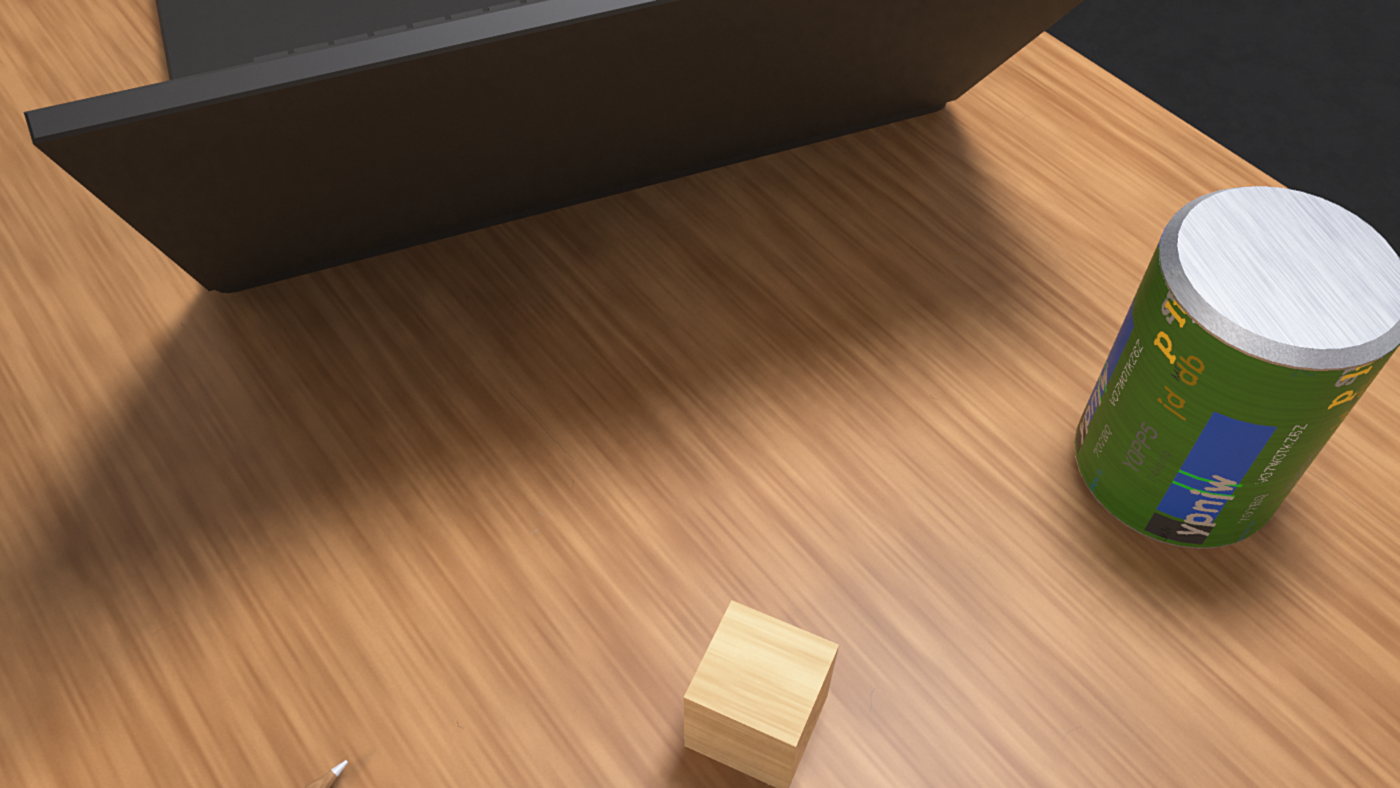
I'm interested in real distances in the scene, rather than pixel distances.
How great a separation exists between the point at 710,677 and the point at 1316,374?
7.64 inches

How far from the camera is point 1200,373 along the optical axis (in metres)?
0.358

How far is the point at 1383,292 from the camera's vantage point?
35.0 centimetres

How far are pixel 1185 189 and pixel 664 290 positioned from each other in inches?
9.43

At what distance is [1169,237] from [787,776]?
201 millimetres

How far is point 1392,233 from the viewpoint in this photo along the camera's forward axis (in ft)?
5.806

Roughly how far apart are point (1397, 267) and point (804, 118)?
232mm

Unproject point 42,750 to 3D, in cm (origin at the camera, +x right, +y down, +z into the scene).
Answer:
(-20.8, 11.3, 37.8)

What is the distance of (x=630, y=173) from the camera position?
0.505 m

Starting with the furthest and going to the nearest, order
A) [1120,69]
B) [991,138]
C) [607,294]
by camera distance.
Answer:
[1120,69], [991,138], [607,294]

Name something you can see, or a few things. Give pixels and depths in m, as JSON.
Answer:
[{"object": "block", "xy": [758, 694], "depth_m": 0.349}, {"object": "laptop", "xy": [486, 111], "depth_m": 0.361}]

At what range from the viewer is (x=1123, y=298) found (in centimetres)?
49.5

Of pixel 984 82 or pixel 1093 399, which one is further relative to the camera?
pixel 984 82

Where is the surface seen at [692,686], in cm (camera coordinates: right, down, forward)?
(-0.2, 8.6, 35.1)

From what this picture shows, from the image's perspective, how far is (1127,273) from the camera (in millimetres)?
503

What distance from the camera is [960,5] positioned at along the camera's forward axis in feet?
1.322

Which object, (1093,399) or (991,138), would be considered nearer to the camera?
(1093,399)

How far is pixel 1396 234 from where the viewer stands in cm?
176.8
